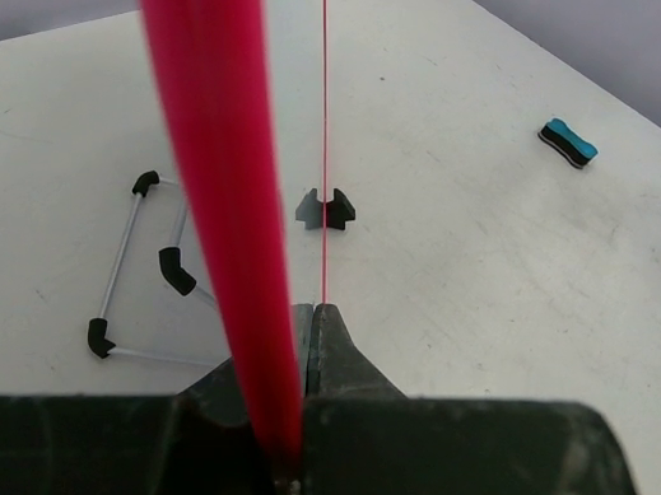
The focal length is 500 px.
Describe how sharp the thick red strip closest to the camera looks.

blurry and out of focus

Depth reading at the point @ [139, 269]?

35.3 centimeters

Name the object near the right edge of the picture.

a blue and black eraser

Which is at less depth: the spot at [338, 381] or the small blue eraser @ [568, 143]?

the spot at [338, 381]

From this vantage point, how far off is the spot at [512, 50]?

80.4 centimeters

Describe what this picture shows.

A gripper with a red strip in front of it is above a scuffed white surface holding a blue and black eraser, a small dark notched piece and a frame of thin rods with black corner joints.

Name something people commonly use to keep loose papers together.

a paper clip

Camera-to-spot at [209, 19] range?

4.0 centimeters

